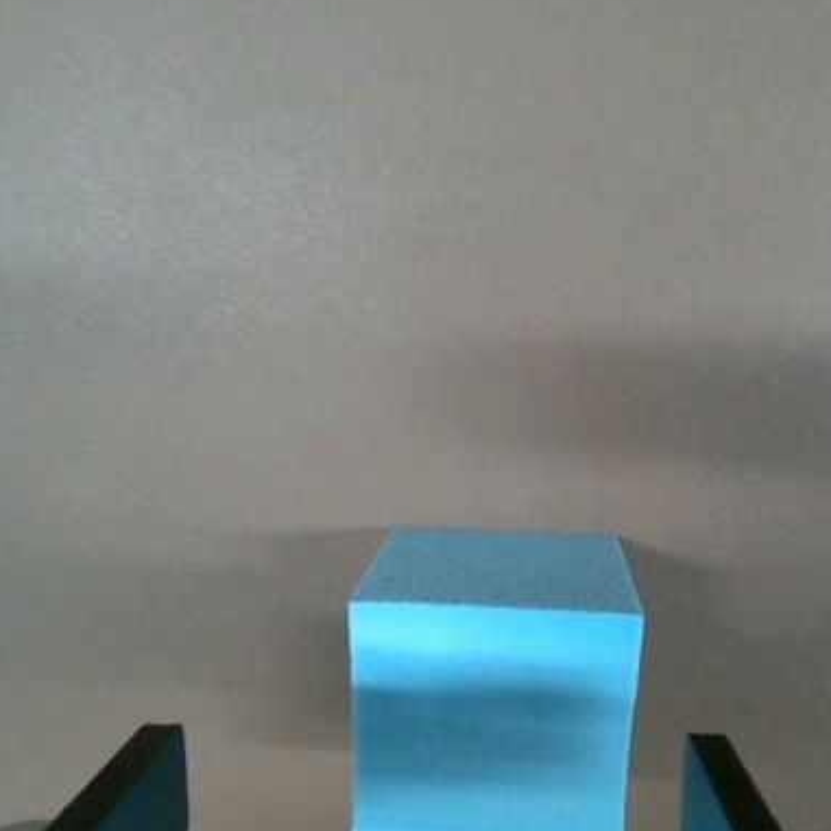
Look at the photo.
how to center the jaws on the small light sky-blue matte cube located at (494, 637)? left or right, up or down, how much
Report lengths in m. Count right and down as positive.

[+0.011, -0.027]

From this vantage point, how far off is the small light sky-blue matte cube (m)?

0.167

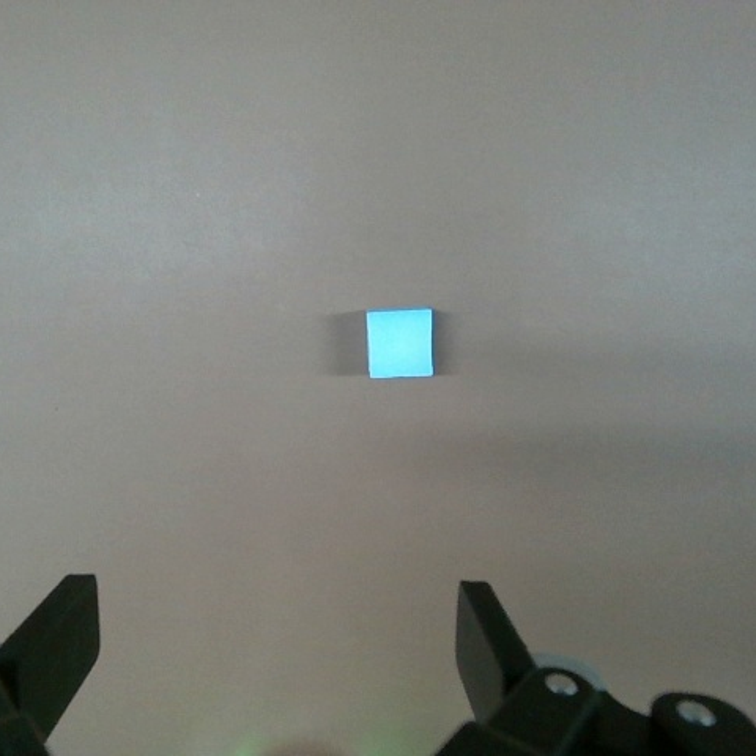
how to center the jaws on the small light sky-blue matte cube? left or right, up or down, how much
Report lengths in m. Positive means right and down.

[+0.084, -0.076]

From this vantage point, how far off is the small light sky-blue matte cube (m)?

0.561

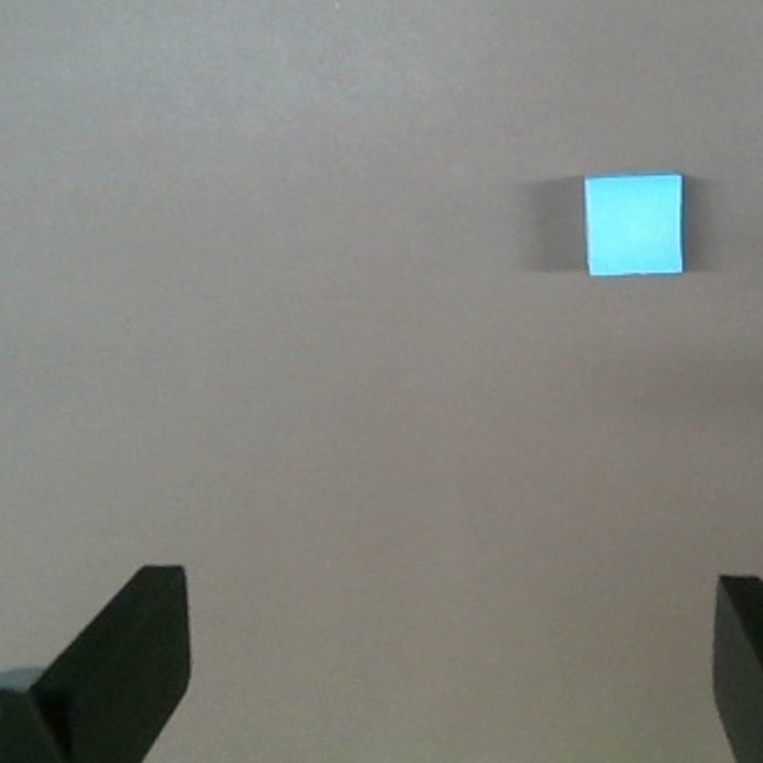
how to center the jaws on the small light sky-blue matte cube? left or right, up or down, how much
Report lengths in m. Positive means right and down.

[+0.086, -0.073]

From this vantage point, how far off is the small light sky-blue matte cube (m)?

0.560

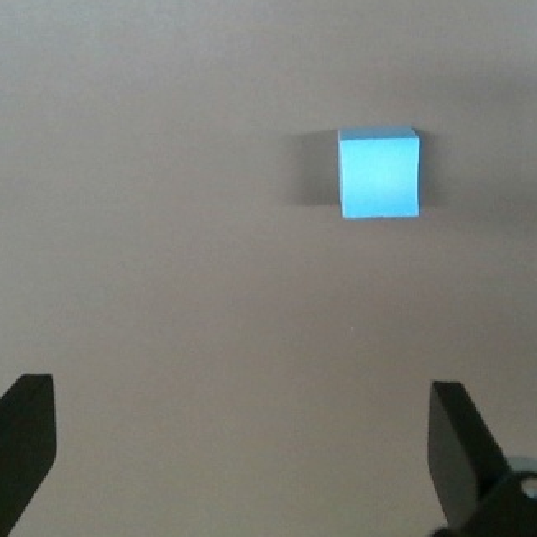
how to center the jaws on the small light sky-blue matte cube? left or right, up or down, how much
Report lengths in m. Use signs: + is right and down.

[+0.082, -0.049]

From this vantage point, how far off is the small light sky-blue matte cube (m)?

0.483

